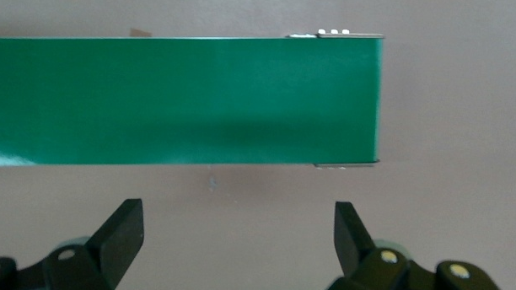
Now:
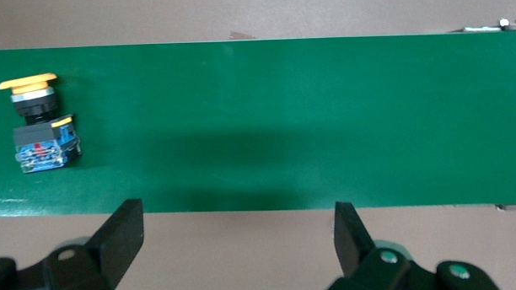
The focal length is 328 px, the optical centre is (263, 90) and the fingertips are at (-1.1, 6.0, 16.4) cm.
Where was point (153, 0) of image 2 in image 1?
[67, 0]
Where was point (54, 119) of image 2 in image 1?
out of view
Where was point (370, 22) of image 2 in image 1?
[241, 24]
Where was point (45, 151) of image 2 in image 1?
out of view
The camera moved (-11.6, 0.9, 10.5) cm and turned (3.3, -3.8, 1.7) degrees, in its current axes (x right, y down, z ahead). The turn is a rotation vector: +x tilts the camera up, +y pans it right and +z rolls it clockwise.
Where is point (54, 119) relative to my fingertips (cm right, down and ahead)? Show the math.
Match in image 1: out of view, so can't triangulate
Depth by eye ≈ 27.3 cm
Right of the camera ≈ -17.6 cm
Down from the camera ≈ 2.4 cm
Offset = (right, down, depth) - fingertips = (-17.6, 2.4, 27.3) - (-1.1, 6.0, 16.4) = (-16.5, -3.6, 10.9) cm
If I closed now, would that point be between the fingertips? no
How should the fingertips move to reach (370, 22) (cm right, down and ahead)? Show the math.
Match in image 1: (241, 24)
Lens distortion: small
Corrected for the turn = (241, 24) rotated by (-3.3, 3.8, -1.7) degrees = (261, 44)
Parallax in x = 261 - 370 = -109 px
Pixels from centre = 261 - 263 = -2 px
Depth = (focal length × move right - pixels from centre × move ahead) / parallax = (328 × (-11.6) - (-2) × 10.5) / (-109) = (-3804.8 - (-21)) / (-109) = -3783.8 / (-109) = 34.7 cm
Right of the camera = (x - centre x) × depth / focal length = (370 - 263) × 34.7 / 328 = 11.3 cm
Down from the camera = (y - centre y) × depth / focal length = (22 - 90) × 34.7 / 328 = -7.2 cm
Offset = (right, down, depth) - fingertips = (11.3, -7.2, 34.7) - (-1.1, 6.0, 16.4) = (12.4, -13.2, 18.3) cm
If I closed now, would that point be between the fingertips? no
